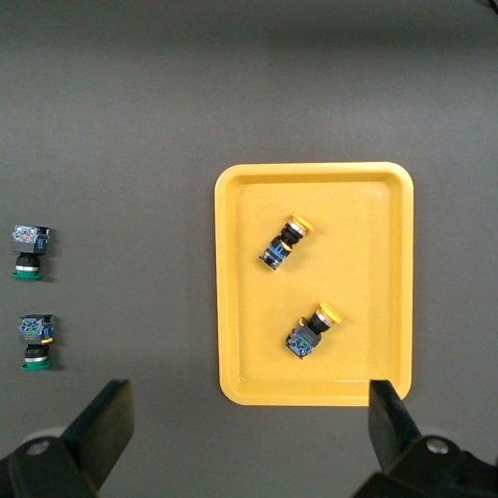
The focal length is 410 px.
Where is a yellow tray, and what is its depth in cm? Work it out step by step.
Position in the image: (353, 263)
Endpoints: (314, 164), (314, 404)
Apparent size = 404 - 164 = 240 px
True size ≈ 33.1 cm
Depth = focal length · true size / apparent size = 410 · 33.1 / 240 = 56.5 cm
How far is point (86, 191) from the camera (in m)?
0.58
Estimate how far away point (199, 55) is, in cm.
56.2
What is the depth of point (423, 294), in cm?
56.8
